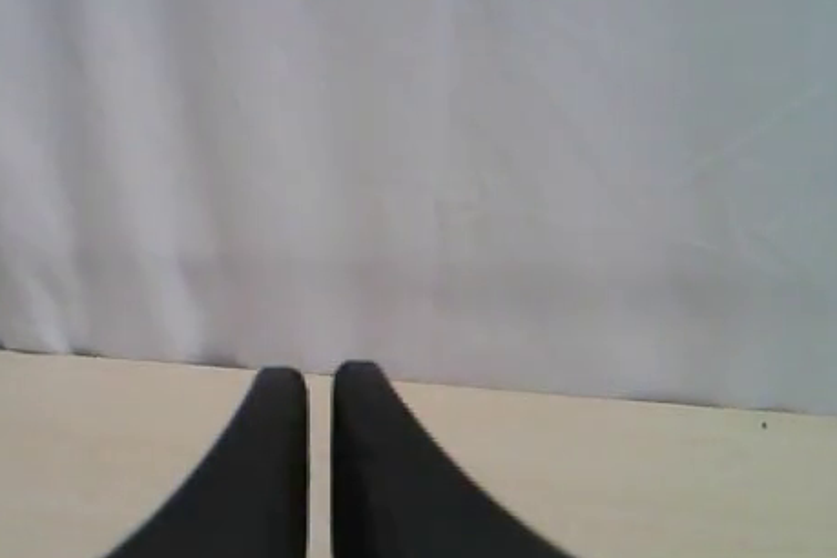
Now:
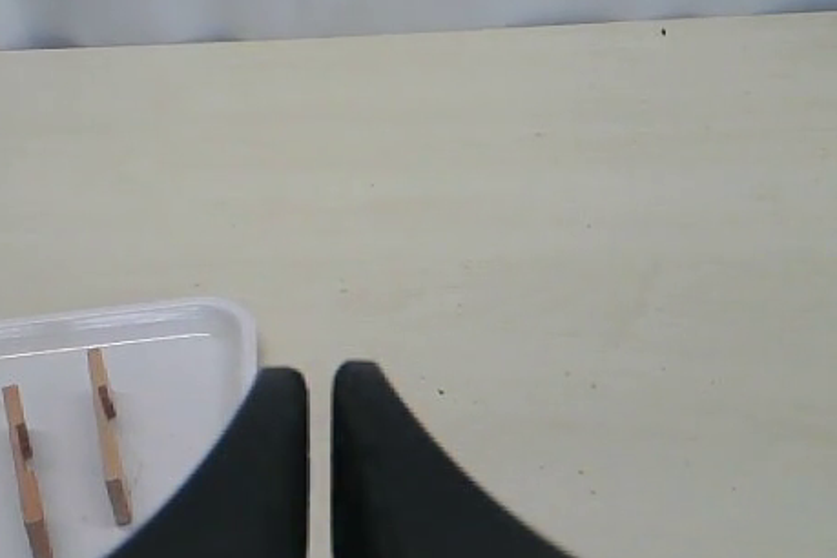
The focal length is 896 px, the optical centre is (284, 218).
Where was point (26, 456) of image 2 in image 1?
out of view
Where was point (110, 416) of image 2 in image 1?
out of view
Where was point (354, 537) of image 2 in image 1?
on the gripper
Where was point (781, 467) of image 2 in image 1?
out of view
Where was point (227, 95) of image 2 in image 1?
hidden
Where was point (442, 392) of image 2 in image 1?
out of view
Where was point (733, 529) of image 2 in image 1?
out of view
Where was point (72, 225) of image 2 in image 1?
hidden
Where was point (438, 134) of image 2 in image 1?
[555, 507]
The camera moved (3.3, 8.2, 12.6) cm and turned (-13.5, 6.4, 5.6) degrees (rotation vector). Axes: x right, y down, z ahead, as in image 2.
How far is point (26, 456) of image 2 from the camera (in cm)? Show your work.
In image 1: out of view, so can't triangulate
Estimated depth ≈ 35.6 cm
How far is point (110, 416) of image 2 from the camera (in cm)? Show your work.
In image 1: out of view, so can't triangulate
Estimated depth ≈ 37.7 cm
